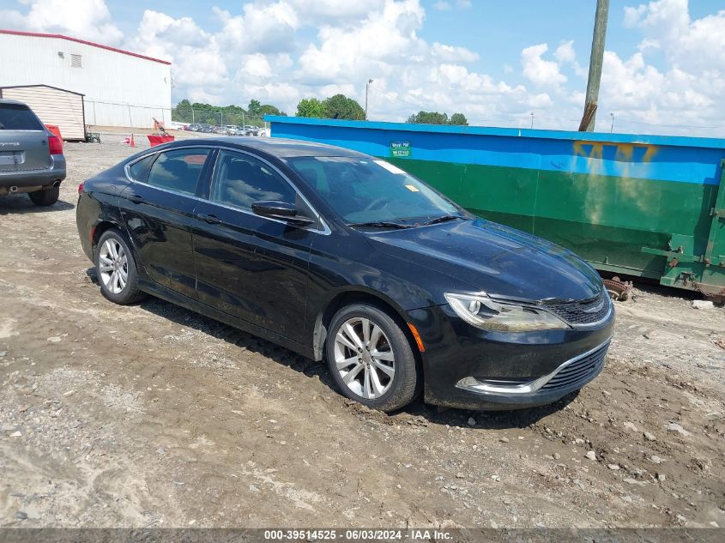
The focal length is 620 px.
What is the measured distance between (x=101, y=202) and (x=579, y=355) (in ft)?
14.5

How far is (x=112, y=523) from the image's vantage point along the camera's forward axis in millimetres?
2838

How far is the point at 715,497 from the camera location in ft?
11.0

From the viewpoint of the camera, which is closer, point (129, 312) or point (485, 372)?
point (485, 372)

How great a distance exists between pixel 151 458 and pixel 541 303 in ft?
7.75

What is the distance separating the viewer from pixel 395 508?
3084 millimetres

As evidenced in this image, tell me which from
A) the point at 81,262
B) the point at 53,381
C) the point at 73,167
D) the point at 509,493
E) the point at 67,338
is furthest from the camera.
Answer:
the point at 73,167

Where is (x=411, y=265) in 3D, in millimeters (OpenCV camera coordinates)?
(297, -37, 3783)

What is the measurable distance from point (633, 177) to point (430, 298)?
5.11 m

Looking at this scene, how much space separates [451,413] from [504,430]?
0.36 metres

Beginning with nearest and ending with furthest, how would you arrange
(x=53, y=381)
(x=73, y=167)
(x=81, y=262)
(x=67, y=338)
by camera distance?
(x=53, y=381) → (x=67, y=338) → (x=81, y=262) → (x=73, y=167)

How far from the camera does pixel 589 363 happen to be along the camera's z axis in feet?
12.9

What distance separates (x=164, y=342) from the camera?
5066 millimetres

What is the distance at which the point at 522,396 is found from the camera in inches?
145

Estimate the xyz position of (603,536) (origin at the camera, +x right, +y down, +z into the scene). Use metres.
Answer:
(1.15, 1.27, 2.98)

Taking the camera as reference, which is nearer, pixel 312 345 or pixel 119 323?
pixel 312 345

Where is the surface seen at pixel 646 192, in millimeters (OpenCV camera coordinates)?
(3436, -955, 7531)

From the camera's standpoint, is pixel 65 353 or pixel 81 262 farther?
pixel 81 262

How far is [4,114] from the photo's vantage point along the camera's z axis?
9.77 m

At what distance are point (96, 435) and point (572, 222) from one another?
6.38m

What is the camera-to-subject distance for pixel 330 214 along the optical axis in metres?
4.25

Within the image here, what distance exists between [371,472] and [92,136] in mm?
31572

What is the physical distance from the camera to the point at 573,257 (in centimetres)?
459
